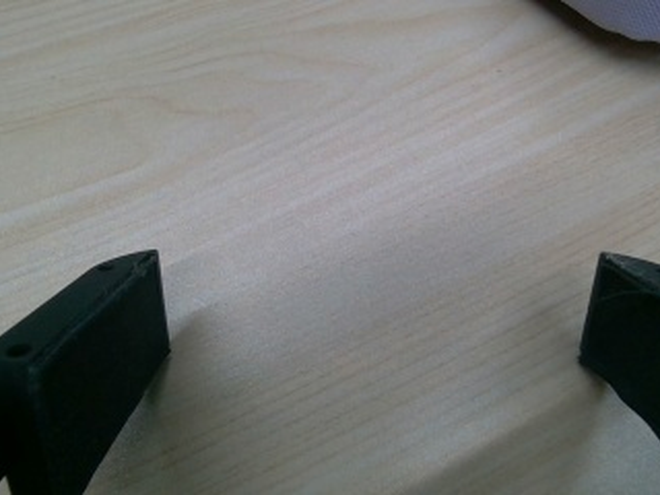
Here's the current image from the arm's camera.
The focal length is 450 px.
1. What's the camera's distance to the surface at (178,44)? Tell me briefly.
About 14.6 centimetres from the camera.
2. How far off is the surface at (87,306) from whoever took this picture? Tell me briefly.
Depth: 6.5 centimetres.
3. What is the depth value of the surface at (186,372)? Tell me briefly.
Somewhere near 10.1 centimetres.
